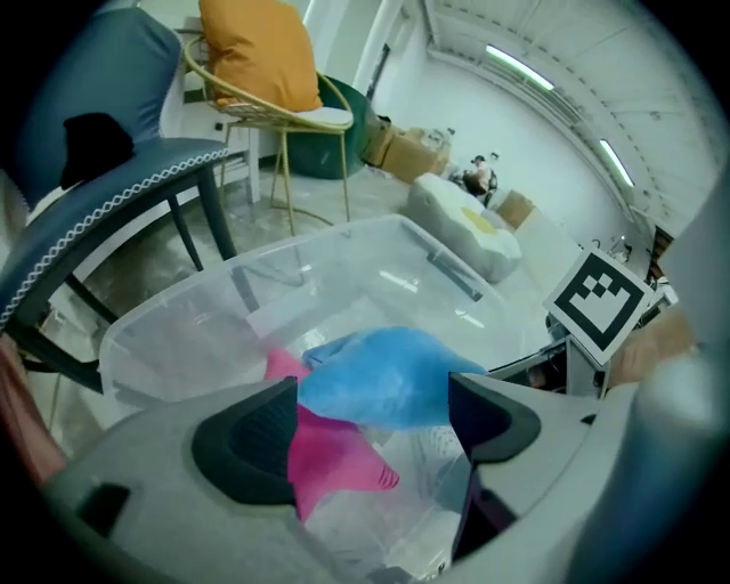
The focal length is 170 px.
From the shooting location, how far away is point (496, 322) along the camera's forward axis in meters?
0.355

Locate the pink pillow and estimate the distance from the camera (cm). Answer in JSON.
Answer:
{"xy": [331, 451], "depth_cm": 18.6}

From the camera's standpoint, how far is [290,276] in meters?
0.281

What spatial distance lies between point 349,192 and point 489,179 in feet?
9.820

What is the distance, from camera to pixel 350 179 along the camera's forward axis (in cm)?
130.0

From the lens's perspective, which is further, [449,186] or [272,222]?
[449,186]

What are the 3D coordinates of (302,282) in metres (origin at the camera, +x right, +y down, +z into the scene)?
(-0.126, -0.021, 0.314)

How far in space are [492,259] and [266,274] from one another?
1000 mm

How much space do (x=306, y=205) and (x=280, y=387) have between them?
99.3 centimetres

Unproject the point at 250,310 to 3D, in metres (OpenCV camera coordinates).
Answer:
(-0.200, 0.029, 0.255)

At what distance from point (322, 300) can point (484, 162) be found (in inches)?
165.53

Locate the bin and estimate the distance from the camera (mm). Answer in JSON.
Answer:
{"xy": [228, 308], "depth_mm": 218}

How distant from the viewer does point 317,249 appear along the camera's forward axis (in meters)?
0.292

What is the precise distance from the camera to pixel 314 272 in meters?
0.320

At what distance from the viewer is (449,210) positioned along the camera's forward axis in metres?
0.772

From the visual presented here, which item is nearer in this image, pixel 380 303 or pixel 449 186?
pixel 380 303

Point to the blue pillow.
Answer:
(389, 376)

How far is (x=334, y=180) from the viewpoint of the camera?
1.186 meters

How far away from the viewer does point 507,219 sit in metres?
3.056

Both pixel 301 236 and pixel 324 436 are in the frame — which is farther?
pixel 301 236
